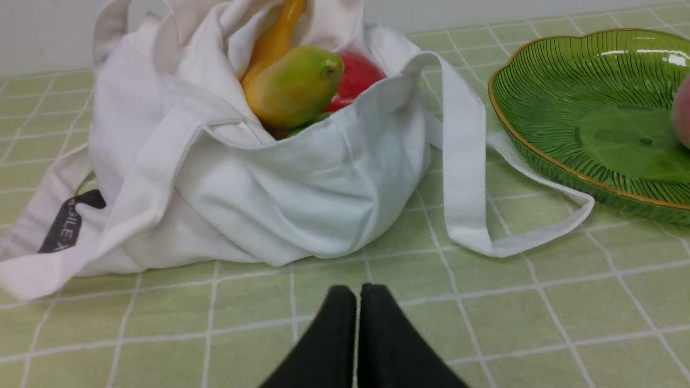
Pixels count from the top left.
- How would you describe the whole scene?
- A slouchy white cloth bag lies open on a pale green surface with white grid lines, showing a yellow-green fruit and something red inside. To its right is a shiny green dish with a ridged, leaf-like pattern and a pinkish round item at its edge. The dark tips of a gripper poke in from the bottom.
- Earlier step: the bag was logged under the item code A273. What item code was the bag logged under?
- A273
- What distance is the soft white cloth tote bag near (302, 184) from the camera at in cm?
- Around 26.1 centimetres
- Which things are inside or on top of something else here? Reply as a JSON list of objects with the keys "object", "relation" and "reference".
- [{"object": "yellow-green fruit", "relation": "in", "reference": "white cloth bag"}, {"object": "red item", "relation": "in", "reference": "white cloth bag"}, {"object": "pinkish round item", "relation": "on", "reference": "green dish"}, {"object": "white cloth bag", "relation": "on", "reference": "green checked surface"}]
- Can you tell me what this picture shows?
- A white cloth bag holding colorful produce sits beside a green dish on a light green surface with white grid lines, with a dark gripper at the bottom edge.
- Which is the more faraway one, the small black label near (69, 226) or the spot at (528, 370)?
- The small black label near (69, 226)
